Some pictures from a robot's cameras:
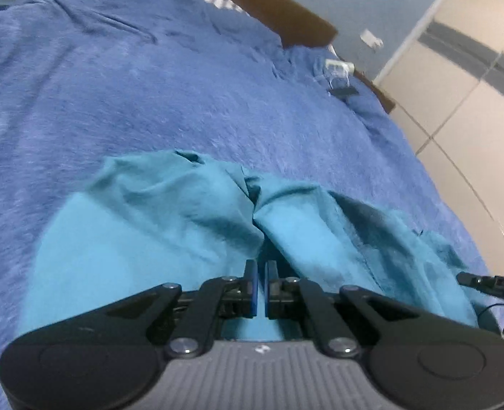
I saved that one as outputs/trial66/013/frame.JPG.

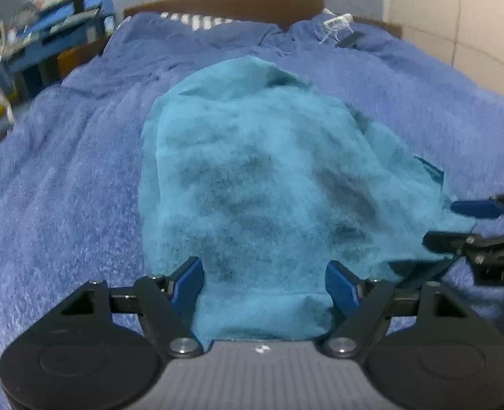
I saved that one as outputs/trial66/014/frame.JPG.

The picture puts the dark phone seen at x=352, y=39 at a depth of 1.06 metres.
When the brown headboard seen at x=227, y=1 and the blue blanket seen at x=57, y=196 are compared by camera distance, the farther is the brown headboard.
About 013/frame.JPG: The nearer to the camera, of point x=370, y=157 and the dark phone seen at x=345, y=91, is point x=370, y=157.
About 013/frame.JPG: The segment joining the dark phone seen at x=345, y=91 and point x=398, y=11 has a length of 1.17 metres.
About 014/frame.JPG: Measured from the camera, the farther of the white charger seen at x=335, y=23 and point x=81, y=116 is the white charger seen at x=335, y=23.
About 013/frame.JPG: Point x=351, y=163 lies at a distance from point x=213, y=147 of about 0.36 metres.
